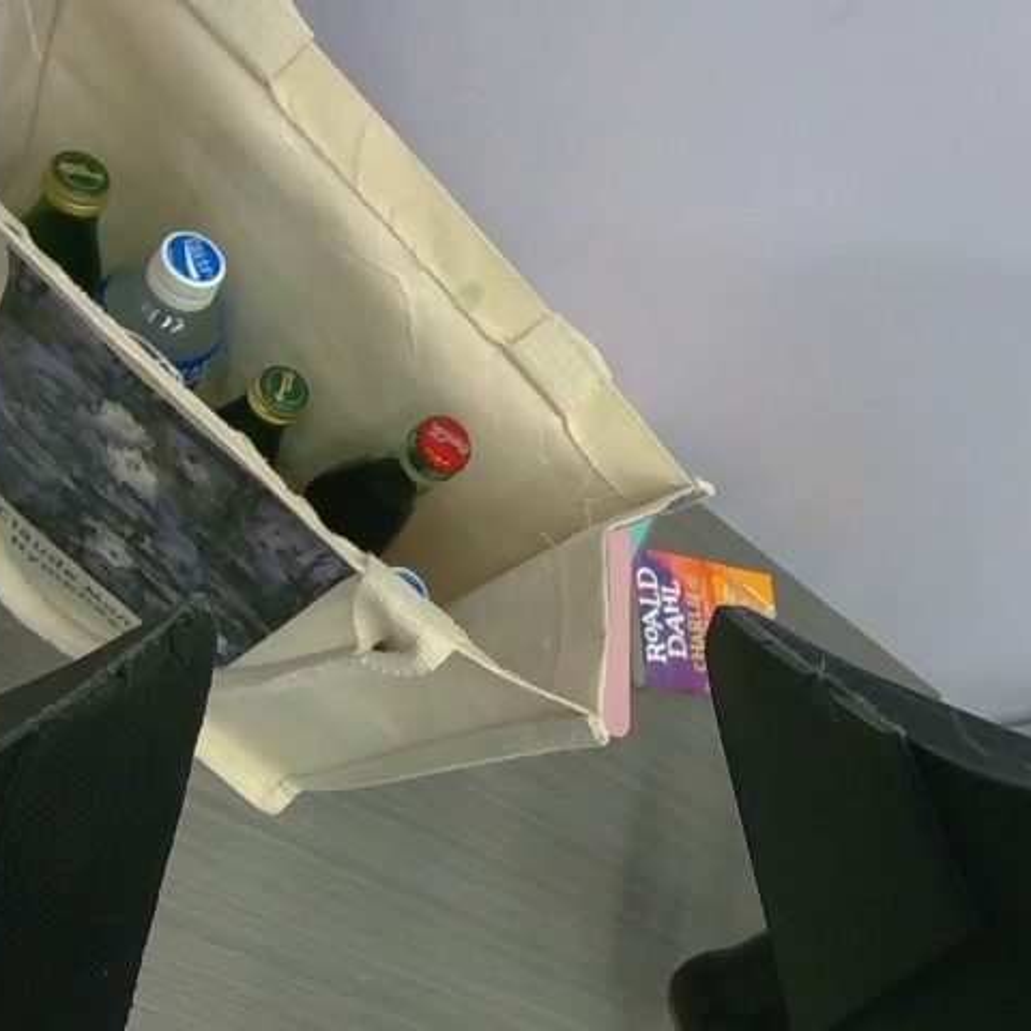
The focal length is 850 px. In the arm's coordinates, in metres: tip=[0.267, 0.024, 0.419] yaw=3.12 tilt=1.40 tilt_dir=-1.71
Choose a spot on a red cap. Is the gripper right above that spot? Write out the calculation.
Red cap: pixel (445, 441)
Spot straight below the gripper: (47, 851)
Error right in the image ~ 0.089 m
Error up in the image ~ 0.154 m
Image right, in the arm's axes = (cos(yaw), sin(yaw)) = (cos(3.12), sin(3.12)) = (-1.000, 0.022)
Image up, in the arm's axes = (-sin(yaw), cos(yaw)) = (-0.022, -1.000)
Move = error right * image right + error up * image up = 0.089 * (-1.000, 0.022) + 0.154 * (-0.022, -1.000) = (-0.092, -0.152) m
Target = tip + move = (0.267, 0.024) + (-0.092, -0.152) = (0.175, -0.128) m
Distance to move = sqrt((-0.092)**2 + (-0.152)**2) = 0.178 m
Lined up (within 0.02 m)? 0.178 >= 0.02, so no
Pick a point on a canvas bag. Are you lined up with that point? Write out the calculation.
Canvas bag: pixel (24, 445)
Spot straight below the gripper: (47, 851)
Error right in the image ~ -0.067 m
Error up in the image ~ 0.150 m
Image right, in the arm's axes = (cos(yaw), sin(yaw)) = (cos(3.12), sin(3.12)) = (-1.000, 0.022)
Image up, in the arm's axes = (-sin(yaw), cos(yaw)) = (-0.022, -1.000)
Move = error right * image right + error up * image up = -0.067 * (-1.000, 0.022) + 0.150 * (-0.022, -1.000) = (0.064, -0.151) m
Target = tip + move = (0.267, 0.024) + (0.064, -0.151) = (0.331, -0.127) m
Distance to move = sqrt(0.064**2 + (-0.151)**2) = 0.164 m
Lined up (within 0.02 m)? 0.164 >= 0.02, so no
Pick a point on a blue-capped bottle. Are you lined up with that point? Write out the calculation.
Blue-capped bottle: pixel (164, 299)
Spot straight below the gripper: (47, 851)
Error right in the image ~ -0.032 m (measured in the arm's xy plane; from this camera angle, the point appears right of the landing spot)
Error up in the image ~ 0.215 m
Image right, in the arm's axes = (cos(yaw), sin(yaw)) = (cos(3.12), sin(3.12)) = (-1.000, 0.022)
Image up, in the arm's axes = (-sin(yaw), cos(yaw)) = (-0.022, -1.000)
Move = error right * image right + error up * image up = -0.032 * (-1.000, 0.022) + 0.215 * (-0.022, -1.000) = (0.027, -0.216) m
Target = tip + move = (0.267, 0.024) + (0.027, -0.216) = (0.294, -0.192) m
Distance to move = sqrt(0.027**2 + (-0.216)**2) = 0.218 m
Lined up (within 0.02 m)? 0.218 >= 0.02, so no
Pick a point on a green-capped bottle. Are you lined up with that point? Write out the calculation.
Green-capped bottle: pixel (63, 220)
Spot straight below the gripper: (47, 851)
Error right in the image ~ -0.080 m
Error up in the image ~ 0.258 m
Image right, in the arm's axes = (cos(yaw), sin(yaw)) = (cos(3.12), sin(3.12)) = (-1.000, 0.022)
Image up, in the arm's axes = (-sin(yaw), cos(yaw)) = (-0.022, -1.000)
Move = error right * image right + error up * image up = -0.080 * (-1.000, 0.022) + 0.258 * (-0.022, -1.000) = (0.074, -0.260) m
Target = tip + move = (0.267, 0.024) + (0.074, -0.260) = (0.341, -0.236) m
Distance to move = sqrt(0.074**2 + (-0.260)**2) = 0.270 m
Lined up (within 0.02 m)? 0.270 >= 0.02, so no
